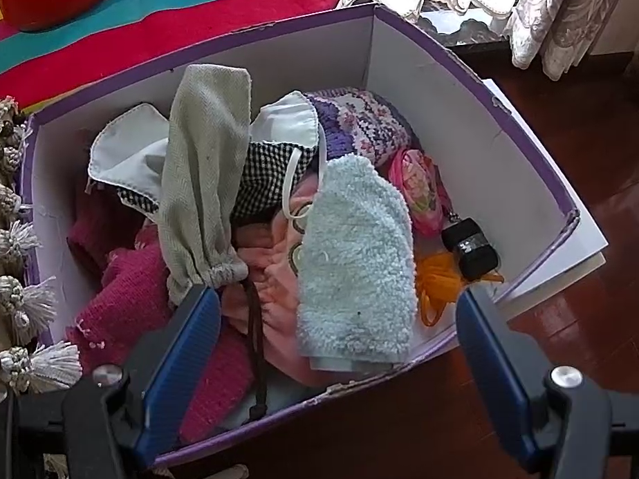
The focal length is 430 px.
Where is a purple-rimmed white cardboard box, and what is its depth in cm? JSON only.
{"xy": [499, 180], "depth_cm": 31.0}
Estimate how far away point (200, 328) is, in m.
0.104
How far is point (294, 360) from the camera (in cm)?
23.6
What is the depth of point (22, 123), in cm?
24.7
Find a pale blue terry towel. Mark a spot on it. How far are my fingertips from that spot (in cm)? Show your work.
Where the fingertips would meet: at (343, 299), depth ≈ 12.9 cm
Pale blue terry towel: at (357, 298), depth ≈ 19.9 cm
Forward = object depth - fingertip depth = 19.9 - 12.9 = 7.0 cm
Right of the fingertips ≈ 0.7 cm
Down from the fingertips ≈ 1.9 cm
Distance = √(forward² + right² + down²) = √(7.0² + 0.7² + 1.9²) = 7.3 cm
